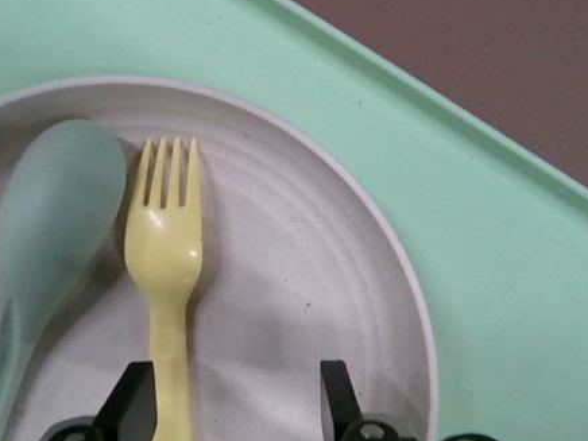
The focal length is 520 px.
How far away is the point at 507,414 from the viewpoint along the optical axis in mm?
194

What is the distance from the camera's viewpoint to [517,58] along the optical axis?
192 millimetres

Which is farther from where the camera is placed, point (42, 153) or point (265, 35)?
point (265, 35)

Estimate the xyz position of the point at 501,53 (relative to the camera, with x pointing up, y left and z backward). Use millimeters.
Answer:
(61, -76, -191)

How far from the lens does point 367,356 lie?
7.42 inches

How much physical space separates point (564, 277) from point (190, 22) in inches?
6.42

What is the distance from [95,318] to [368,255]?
100 mm

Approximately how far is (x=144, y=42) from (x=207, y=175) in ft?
0.18

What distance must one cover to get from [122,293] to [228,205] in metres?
0.05

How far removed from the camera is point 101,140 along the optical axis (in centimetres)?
16.3

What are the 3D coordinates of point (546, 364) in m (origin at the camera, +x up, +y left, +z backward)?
(-0.052, -0.091, -0.193)

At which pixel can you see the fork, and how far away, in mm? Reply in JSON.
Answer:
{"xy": [167, 317], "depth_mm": 177}

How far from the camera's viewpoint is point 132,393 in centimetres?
14.0

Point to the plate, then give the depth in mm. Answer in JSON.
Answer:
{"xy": [282, 291], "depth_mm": 187}

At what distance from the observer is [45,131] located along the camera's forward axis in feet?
0.54

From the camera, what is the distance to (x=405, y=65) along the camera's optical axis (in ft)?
0.62

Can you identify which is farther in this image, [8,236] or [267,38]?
[267,38]

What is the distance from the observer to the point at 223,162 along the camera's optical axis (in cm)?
18.0
